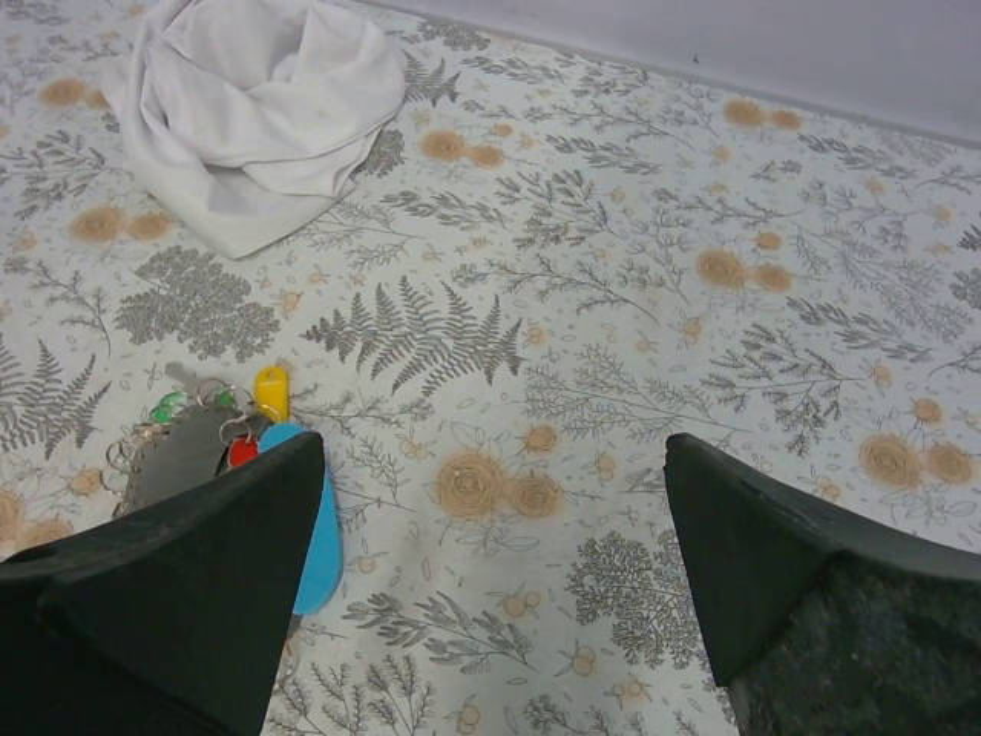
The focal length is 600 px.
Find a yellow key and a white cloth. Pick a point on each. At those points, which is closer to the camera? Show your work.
Yellow key: pixel (270, 382), depth ≈ 39.9 cm
White cloth: pixel (250, 103), depth ≈ 49.9 cm
Comparison: 39.9 < 49.9
Closer to the camera: yellow key
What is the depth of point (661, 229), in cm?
48.9
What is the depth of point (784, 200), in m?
0.512
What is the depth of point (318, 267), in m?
0.456
